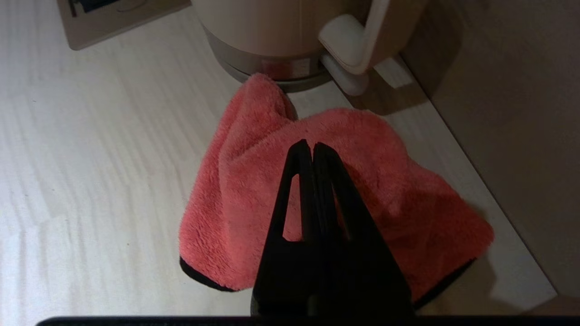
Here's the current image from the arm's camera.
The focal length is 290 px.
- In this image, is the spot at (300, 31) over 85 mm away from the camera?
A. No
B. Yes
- B.
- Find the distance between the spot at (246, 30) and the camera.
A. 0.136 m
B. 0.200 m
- B.
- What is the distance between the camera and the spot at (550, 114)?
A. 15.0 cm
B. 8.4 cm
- A.
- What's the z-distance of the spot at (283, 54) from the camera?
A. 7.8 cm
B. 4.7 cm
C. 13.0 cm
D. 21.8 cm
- D.
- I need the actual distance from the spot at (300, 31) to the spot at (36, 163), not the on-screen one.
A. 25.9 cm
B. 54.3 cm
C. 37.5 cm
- A.
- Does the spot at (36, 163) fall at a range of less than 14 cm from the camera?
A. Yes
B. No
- B.
